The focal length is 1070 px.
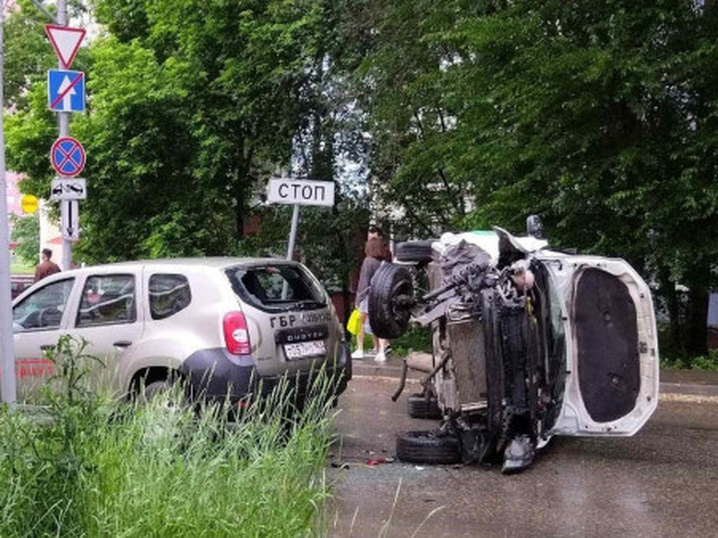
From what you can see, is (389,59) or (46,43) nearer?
(389,59)

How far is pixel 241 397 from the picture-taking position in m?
8.34

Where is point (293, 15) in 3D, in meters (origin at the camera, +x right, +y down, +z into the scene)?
(-1.35, -5.25, 22.09)

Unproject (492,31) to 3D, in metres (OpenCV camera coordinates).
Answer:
(1.82, -3.25, 14.66)

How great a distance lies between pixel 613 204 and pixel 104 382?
913cm

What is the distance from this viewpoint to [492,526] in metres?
6.69

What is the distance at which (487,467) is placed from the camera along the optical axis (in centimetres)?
839

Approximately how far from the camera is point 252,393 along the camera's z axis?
329 inches

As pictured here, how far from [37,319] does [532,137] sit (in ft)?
26.4

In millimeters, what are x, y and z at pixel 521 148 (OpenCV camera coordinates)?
(2297, -1702, 15226)

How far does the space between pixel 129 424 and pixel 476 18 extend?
11.2 metres

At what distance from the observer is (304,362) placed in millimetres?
9021

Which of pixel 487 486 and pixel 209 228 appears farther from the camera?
pixel 209 228

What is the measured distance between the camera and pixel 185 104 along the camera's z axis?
935 inches

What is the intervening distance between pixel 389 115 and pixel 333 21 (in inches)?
153

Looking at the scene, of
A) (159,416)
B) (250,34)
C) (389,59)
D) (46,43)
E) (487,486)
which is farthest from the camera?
(46,43)

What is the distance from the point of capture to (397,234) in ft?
72.0

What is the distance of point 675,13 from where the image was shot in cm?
1408

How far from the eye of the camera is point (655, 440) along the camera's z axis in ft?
31.4

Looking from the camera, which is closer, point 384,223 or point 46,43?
point 384,223

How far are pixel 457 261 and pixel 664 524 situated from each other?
2578mm

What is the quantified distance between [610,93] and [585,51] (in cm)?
75

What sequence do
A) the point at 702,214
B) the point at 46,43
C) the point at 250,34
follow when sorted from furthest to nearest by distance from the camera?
the point at 46,43, the point at 250,34, the point at 702,214
